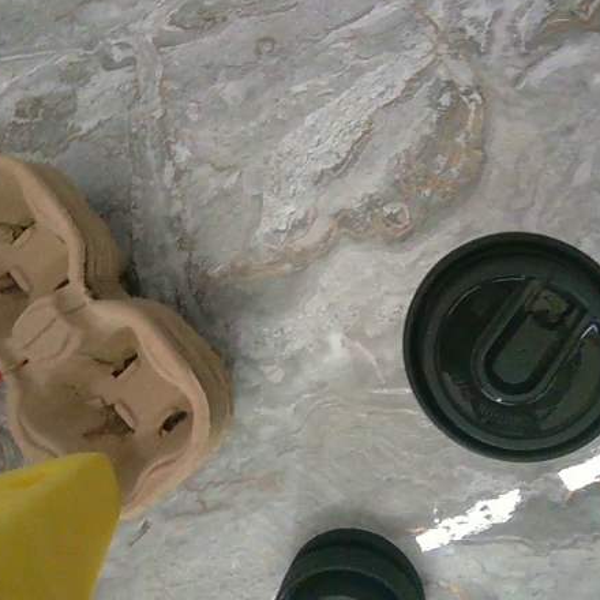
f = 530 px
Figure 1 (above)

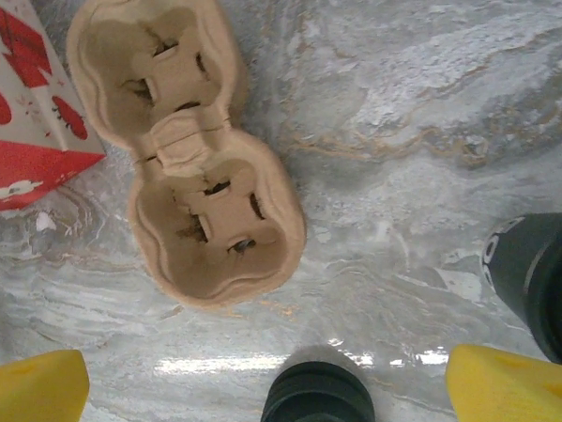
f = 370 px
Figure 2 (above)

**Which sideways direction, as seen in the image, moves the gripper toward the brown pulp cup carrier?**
left

